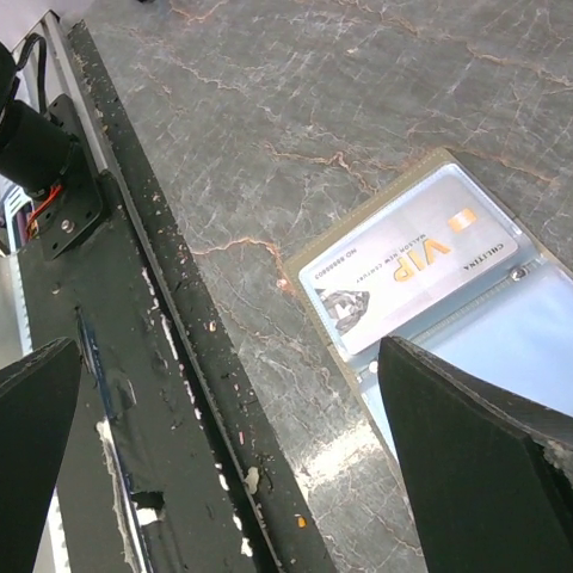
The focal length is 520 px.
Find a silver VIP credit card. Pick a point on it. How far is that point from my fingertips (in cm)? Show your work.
Where the fingertips would meet: at (228, 347), depth ≈ 14.9 cm
Silver VIP credit card: at (426, 245), depth ≈ 23.8 cm
Forward = object depth − fingertip depth = 23.8 − 14.9 = 8.9 cm
Right of the fingertips ≈ 9.1 cm
Down from the fingertips ≈ -3.7 cm
Straight-line distance = √(forward² + right² + down²) = √(8.9² + 9.1² + (-3.7)²) = 13.3 cm
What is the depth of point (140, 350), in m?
0.334
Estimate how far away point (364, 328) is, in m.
0.240
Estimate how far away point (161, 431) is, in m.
0.298
